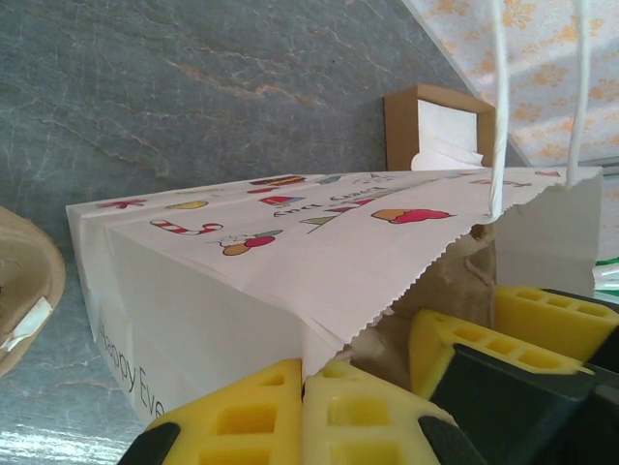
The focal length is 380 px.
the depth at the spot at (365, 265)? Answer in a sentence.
The z-distance from the camera to the spot at (365, 265) is 109 mm.
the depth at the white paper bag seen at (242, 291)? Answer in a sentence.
The z-distance from the camera to the white paper bag seen at (242, 291) is 104 mm.
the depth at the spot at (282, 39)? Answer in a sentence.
The z-distance from the camera to the spot at (282, 39) is 420 mm.
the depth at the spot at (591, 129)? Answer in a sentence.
The z-distance from the camera to the spot at (591, 129) is 724 mm.
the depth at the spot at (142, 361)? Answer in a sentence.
The z-distance from the camera to the spot at (142, 361) is 179 mm.
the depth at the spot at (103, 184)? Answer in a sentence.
The z-distance from the camera to the spot at (103, 184) is 307 mm.
